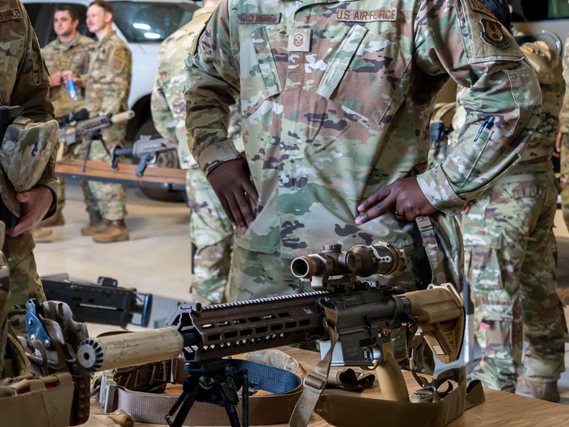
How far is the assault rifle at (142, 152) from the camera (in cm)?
592.6
